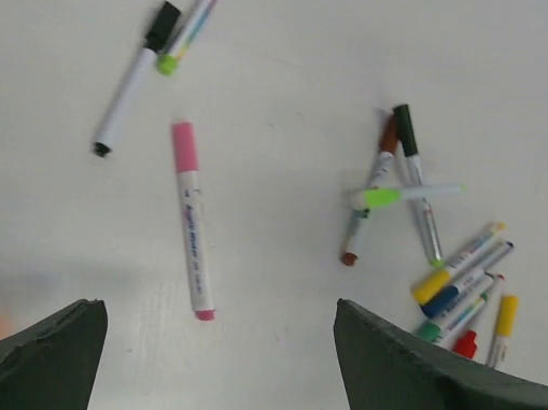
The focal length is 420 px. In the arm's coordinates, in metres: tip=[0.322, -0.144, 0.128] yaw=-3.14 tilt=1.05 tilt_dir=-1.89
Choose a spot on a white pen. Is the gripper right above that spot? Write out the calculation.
White pen: pixel (165, 22)
Going straight down, the gripper lands at: (127, 303)
Offset right in the picture ≈ 0.013 m
Offset up in the picture ≈ 0.169 m
Picture right, in the arm's axes = (cos(yaw), sin(yaw)) = (cos(-3.14), sin(-3.14)) = (-1.000, -0.002)
Picture up, in the arm's axes = (-sin(yaw), cos(yaw)) = (0.002, -1.000)
Move = offset right · picture right + offset up · picture up = 0.013 · (-1.000, -0.002) + 0.169 · (0.002, -1.000) = (-0.013, -0.169) m
Goal = tip + move = (0.322, -0.144) + (-0.013, -0.169) = (0.309, -0.313) m
Length of the move = √((-0.013)² + (-0.169)²) = 0.169 m
Lined up (within 0.02 m)? 0.169 ≥ 0.02, so no
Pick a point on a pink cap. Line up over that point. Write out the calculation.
Pink cap: pixel (184, 140)
Going straight down, the gripper lands at: (127, 303)
Offset right in the picture ≈ 0.029 m
Offset up in the picture ≈ 0.099 m
Picture right, in the arm's axes = (cos(yaw), sin(yaw)) = (cos(-3.14), sin(-3.14)) = (-1.000, -0.002)
Picture up, in the arm's axes = (-sin(yaw), cos(yaw)) = (0.002, -1.000)
Move = offset right · picture right + offset up · picture up = 0.029 · (-1.000, -0.002) + 0.099 · (0.002, -1.000) = (-0.029, -0.099) m
Goal = tip + move = (0.322, -0.144) + (-0.029, -0.099) = (0.293, -0.243) m
Length of the move = √((-0.029)² + (-0.099)²) = 0.103 m
Already lined up (within 0.02 m)? 0.103 ≥ 0.02, so no
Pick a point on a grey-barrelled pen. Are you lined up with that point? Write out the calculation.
Grey-barrelled pen: pixel (406, 135)
Going straight down, the gripper lands at: (127, 303)
Offset right in the picture ≈ 0.212 m
Offset up in the picture ≈ 0.133 m
Picture right, in the arm's axes = (cos(yaw), sin(yaw)) = (cos(-3.14), sin(-3.14)) = (-1.000, -0.002)
Picture up, in the arm's axes = (-sin(yaw), cos(yaw)) = (0.002, -1.000)
Move = offset right · picture right + offset up · picture up = 0.212 · (-1.000, -0.002) + 0.133 · (0.002, -1.000) = (-0.212, -0.133) m
Goal = tip + move = (0.322, -0.144) + (-0.212, -0.133) = (0.110, -0.277) m
Length of the move = √((-0.212)² + (-0.133)²) = 0.250 m
Lined up (within 0.02 m)? 0.250 ≥ 0.02, so no
